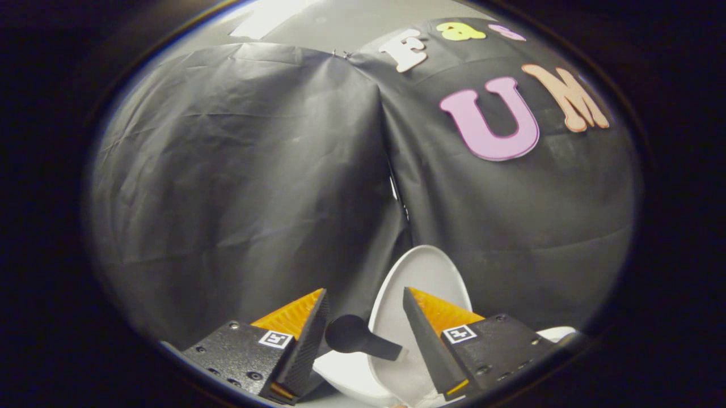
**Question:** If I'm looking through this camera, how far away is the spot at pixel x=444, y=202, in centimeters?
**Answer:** 55.2

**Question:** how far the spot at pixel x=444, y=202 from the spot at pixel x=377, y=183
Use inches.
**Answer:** 9.2

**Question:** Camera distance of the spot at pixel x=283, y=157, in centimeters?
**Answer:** 43.5

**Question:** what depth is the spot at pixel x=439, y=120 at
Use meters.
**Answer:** 0.569

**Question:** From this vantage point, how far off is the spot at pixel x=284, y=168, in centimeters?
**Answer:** 42.7

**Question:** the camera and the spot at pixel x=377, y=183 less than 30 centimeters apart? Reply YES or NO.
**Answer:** NO

